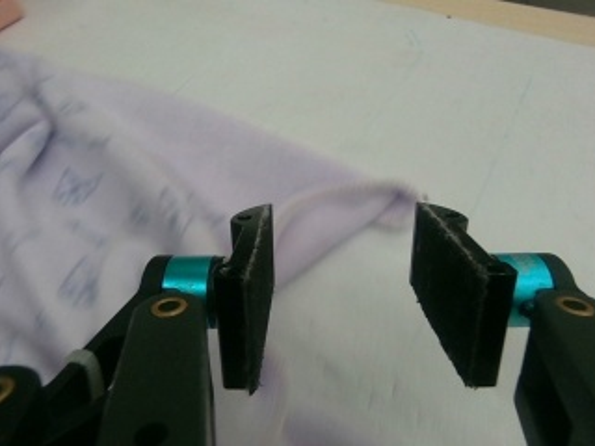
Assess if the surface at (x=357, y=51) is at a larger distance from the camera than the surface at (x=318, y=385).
yes

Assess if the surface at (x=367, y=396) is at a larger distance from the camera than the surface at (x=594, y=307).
yes

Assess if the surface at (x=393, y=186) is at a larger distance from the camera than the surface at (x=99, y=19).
no

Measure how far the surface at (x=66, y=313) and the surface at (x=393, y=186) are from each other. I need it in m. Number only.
0.164

